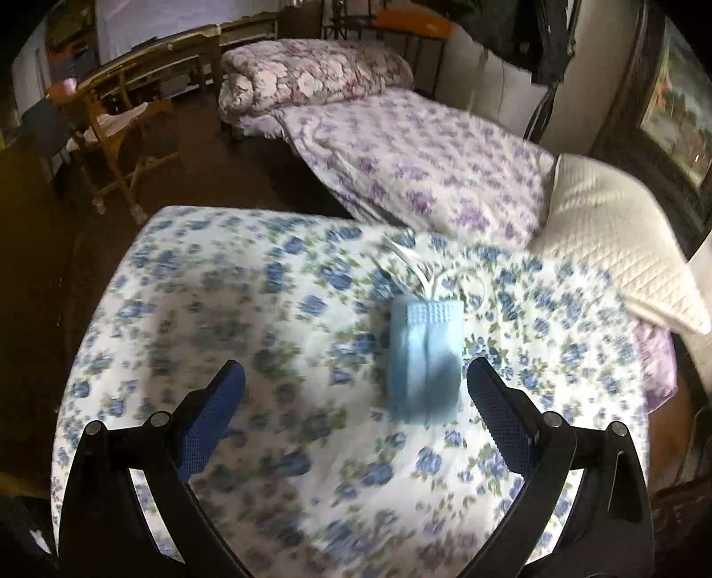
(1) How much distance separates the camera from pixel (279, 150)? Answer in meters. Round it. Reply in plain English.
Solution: In camera coordinates, pixel (279, 150) has a depth of 1.25 m.
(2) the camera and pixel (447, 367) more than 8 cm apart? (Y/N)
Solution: Y
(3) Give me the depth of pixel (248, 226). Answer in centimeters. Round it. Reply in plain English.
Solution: Pixel (248, 226) is at a depth of 20 cm.
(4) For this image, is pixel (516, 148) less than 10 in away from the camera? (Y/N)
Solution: N
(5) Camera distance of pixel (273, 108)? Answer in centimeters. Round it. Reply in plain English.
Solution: Relative to the camera, pixel (273, 108) sits at a depth of 78 cm.
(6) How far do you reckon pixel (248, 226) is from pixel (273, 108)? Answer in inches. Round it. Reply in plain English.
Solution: The actual distance between pixel (248, 226) and pixel (273, 108) is close to 33 in.
